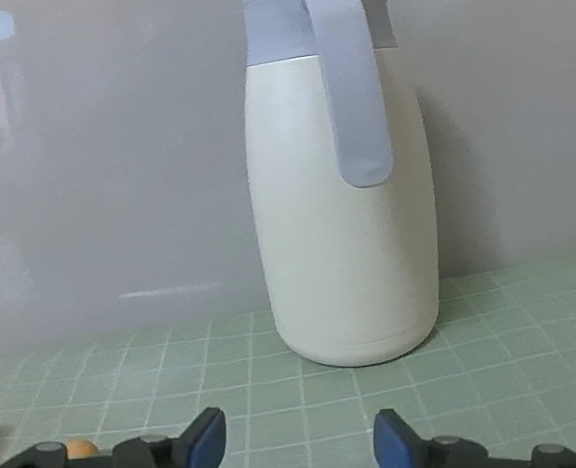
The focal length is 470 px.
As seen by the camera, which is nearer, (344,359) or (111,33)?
(344,359)

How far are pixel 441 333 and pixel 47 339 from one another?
1.291 feet

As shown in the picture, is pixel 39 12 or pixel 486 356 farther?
pixel 39 12

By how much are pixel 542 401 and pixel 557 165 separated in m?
0.251

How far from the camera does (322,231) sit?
0.289m

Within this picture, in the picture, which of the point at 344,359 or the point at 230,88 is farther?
the point at 230,88

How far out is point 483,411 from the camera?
25.5 centimetres

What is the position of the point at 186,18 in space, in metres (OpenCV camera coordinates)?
(-0.085, -0.183, 0.369)

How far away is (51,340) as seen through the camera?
45.9cm

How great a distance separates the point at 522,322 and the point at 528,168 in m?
0.156

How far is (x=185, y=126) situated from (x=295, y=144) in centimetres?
15.4

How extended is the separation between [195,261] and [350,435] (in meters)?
0.231

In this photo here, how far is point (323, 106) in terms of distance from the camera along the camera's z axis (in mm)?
264

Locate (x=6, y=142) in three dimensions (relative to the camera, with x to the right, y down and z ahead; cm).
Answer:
(-26.7, -9.6, 39.5)

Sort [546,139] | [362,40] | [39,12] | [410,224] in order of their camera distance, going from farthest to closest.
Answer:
[546,139] → [39,12] → [410,224] → [362,40]

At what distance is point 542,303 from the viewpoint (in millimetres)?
351

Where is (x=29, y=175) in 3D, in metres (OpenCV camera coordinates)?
(-0.243, -0.062, 0.406)

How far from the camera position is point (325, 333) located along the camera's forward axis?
0.314m

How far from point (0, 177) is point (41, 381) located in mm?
200

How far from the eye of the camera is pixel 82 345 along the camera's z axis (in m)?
0.405

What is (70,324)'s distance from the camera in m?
0.453

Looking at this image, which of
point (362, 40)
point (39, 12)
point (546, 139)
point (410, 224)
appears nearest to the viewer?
point (362, 40)

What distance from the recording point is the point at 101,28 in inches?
14.48
